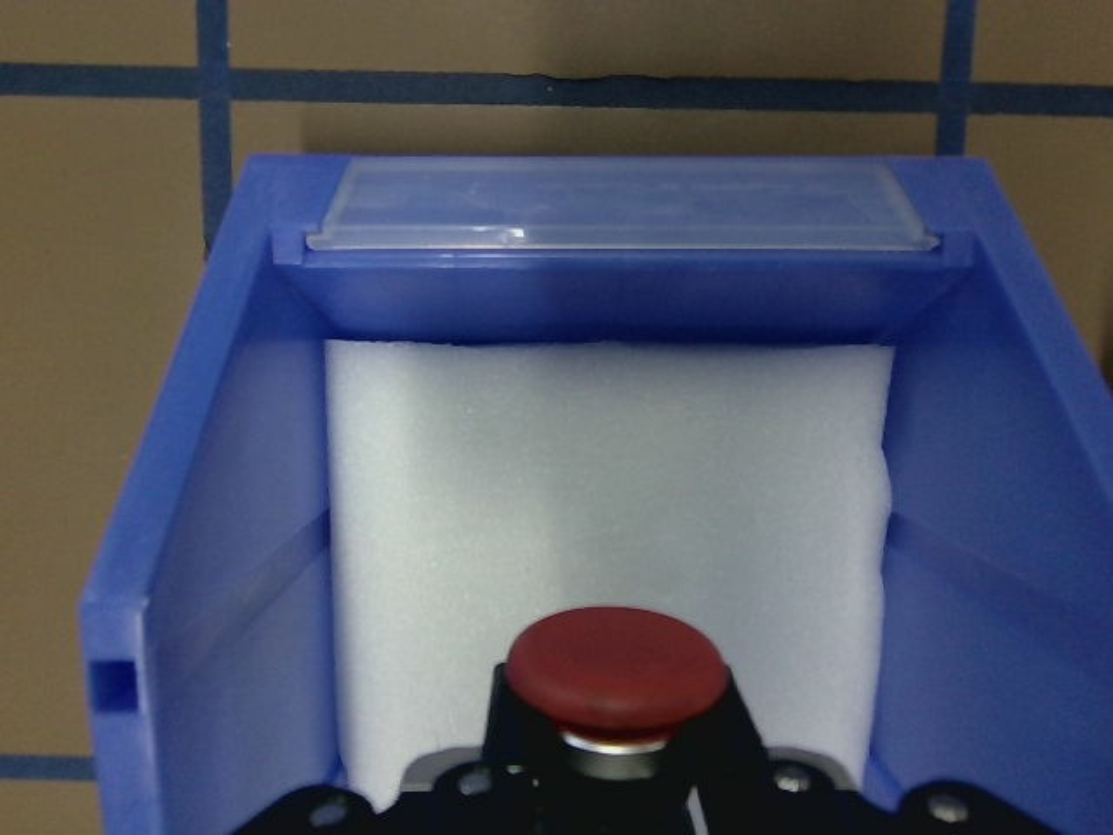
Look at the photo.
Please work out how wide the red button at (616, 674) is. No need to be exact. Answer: Just about 4 centimeters.
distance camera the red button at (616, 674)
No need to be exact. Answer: Estimated at 13 centimeters.
